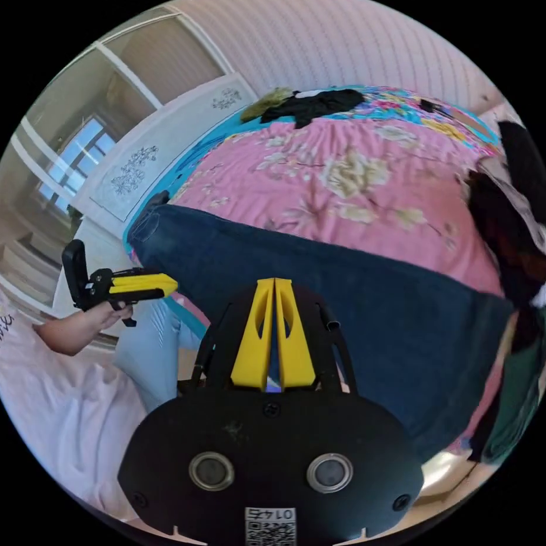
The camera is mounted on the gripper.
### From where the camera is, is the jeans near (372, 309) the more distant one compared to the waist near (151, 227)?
No

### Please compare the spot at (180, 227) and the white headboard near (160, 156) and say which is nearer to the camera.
spot at (180, 227)

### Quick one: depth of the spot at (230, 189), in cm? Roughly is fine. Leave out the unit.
46

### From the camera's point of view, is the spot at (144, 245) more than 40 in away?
No

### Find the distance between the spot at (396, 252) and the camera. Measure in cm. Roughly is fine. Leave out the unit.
21

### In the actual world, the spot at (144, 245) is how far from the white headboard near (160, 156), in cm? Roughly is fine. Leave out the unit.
95

